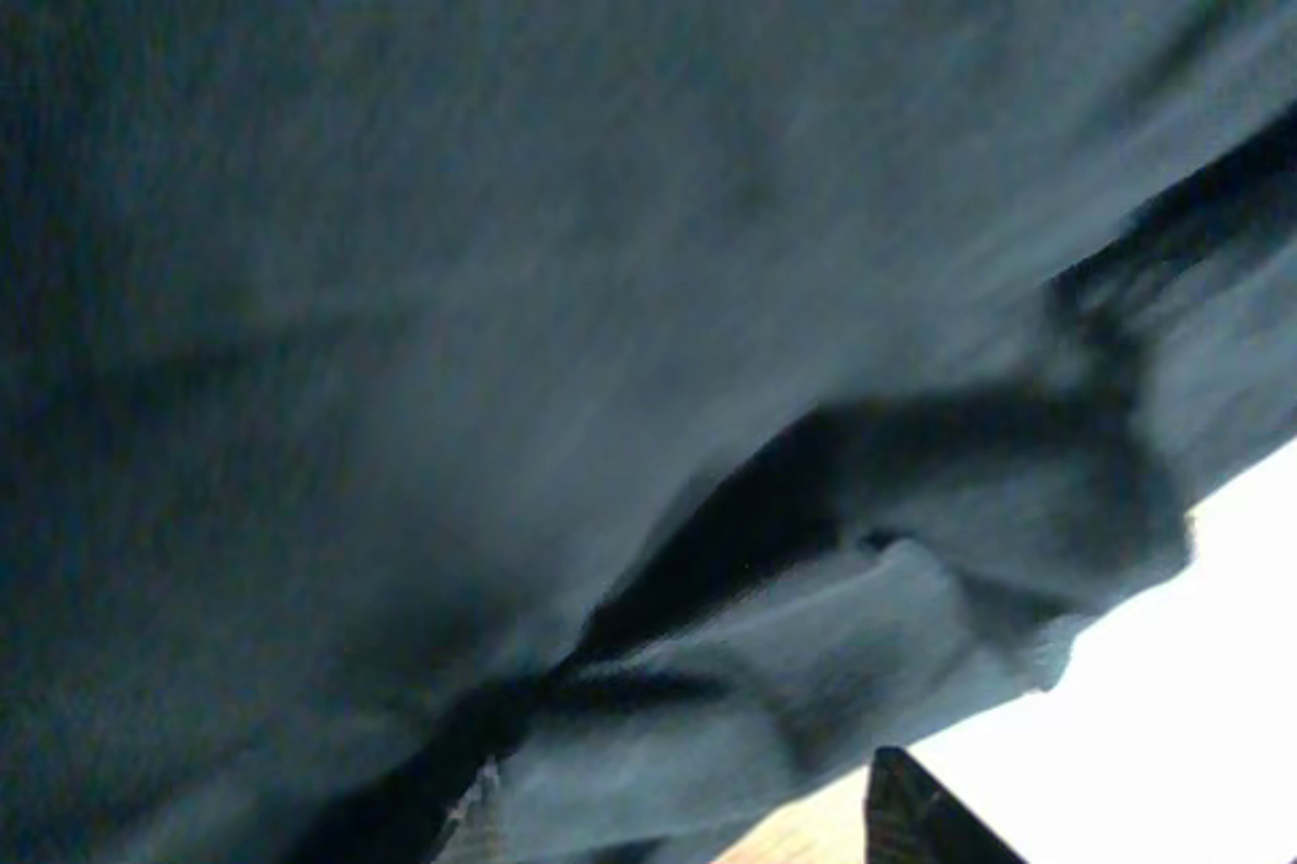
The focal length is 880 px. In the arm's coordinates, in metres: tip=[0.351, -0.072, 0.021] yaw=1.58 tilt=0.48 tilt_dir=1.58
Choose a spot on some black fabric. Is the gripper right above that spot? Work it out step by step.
Black fabric: at (367, 351)
Going straight down, the gripper lands at: (573, 633)
Error right in the picture: about -0.022 m
Error up in the picture: about 0.045 m
Picture right, in the arm's axes = (cos(yaw), sin(yaw)) = (cos(1.58), sin(1.58)) = (-0.009, 1.000)
Picture up, in the arm's axes = (-sin(yaw), cos(yaw)) = (-1.000, -0.009)
Move = error right * picture right + error up * picture up = -0.022 * (-0.009, 1.000) + 0.045 * (-1.000, -0.009) = (-0.045, -0.022) m
Target = tip + move = (0.351, -0.072) + (-0.045, -0.022) = (0.306, -0.094) m
Length of the move = sqrt((-0.045)^2 + (-0.022)^2) = 0.050 m
Lined up (within 0.02 m)? 0.050 >= 0.02, so no
